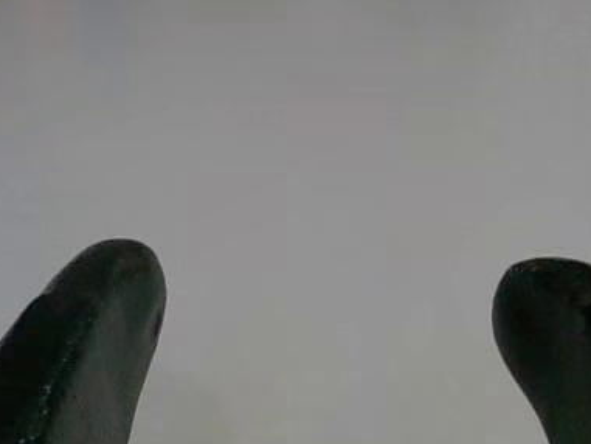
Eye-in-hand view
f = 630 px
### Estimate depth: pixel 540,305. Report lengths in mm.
I'd estimate 85mm.

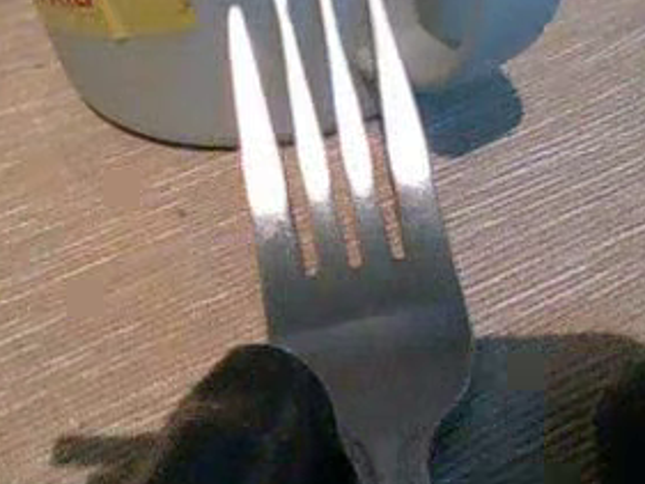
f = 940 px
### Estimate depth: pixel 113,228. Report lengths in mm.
I'd estimate 140mm.

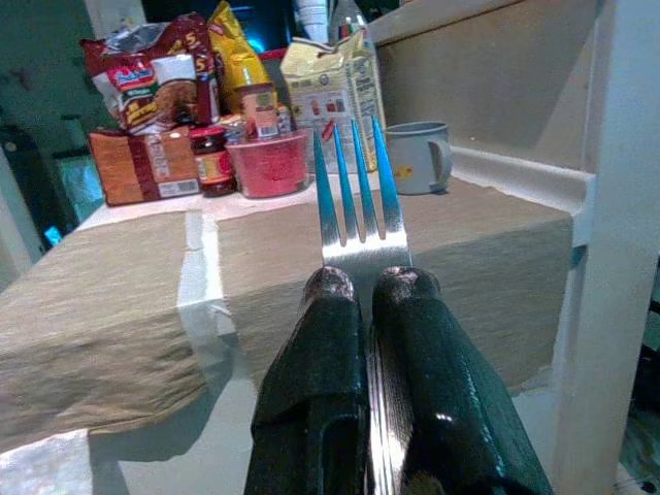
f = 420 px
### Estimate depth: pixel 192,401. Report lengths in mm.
I'd estimate 356mm.

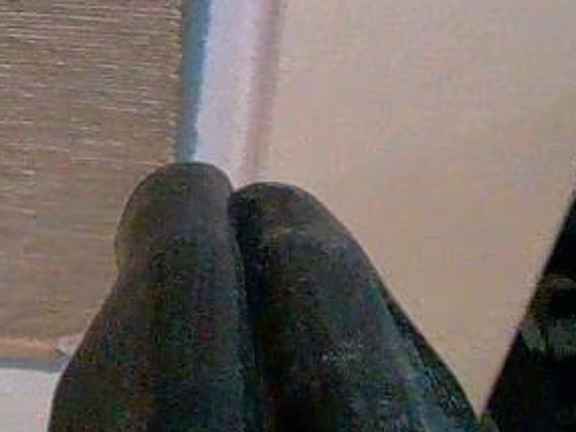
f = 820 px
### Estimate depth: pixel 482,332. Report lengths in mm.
I'd estimate 286mm.

